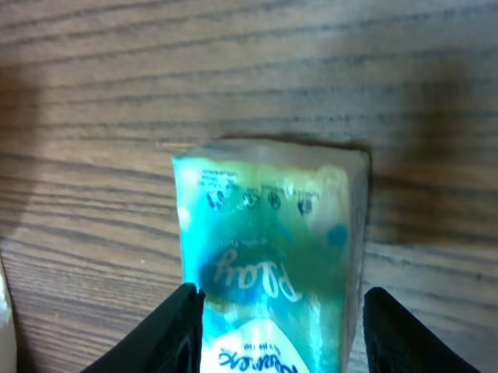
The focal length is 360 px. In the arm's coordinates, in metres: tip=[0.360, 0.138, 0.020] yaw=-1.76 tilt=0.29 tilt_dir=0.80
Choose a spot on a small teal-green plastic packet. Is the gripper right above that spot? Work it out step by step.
Small teal-green plastic packet: at (272, 265)
Spot straight below the gripper: (291, 304)
Error right in the image ≈ -0.003 m
Error up in the image ≈ 0.016 m
Image right, in the arm's axes = (cos(yaw), sin(yaw)) = (cos(-1.76), sin(-1.76)) = (-0.188, -0.982)
Image up, in the arm's axes = (-sin(yaw), cos(yaw)) = (0.982, -0.188)
Move = error right × image right + error up × image up = -0.003 × (-0.188, -0.982) + 0.016 × (0.982, -0.188) = (0.016, 0.000) m
New position = tip + move = (0.360, 0.138) + (0.016, 0.000) = (0.376, 0.138) m
Distance to move = √(0.016² + 0.000²) = 0.016 m
Lined up (within 0.02 m)? 0.016 < 0.02, so yes
